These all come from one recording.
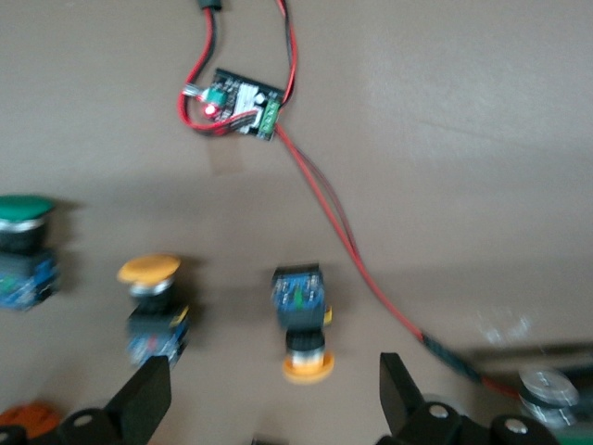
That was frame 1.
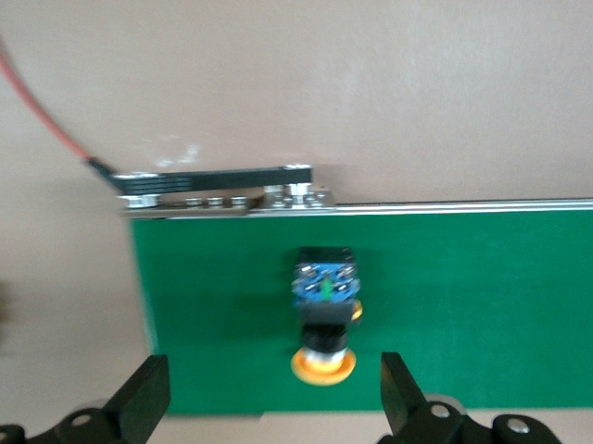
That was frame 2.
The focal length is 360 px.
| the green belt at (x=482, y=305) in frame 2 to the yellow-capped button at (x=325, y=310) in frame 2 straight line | 10.9 centimetres |
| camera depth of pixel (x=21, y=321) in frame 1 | 29.1 centimetres |
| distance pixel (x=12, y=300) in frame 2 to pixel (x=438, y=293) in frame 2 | 35.4 centimetres |
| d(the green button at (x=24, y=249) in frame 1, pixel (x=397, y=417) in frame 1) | 26.8 centimetres |
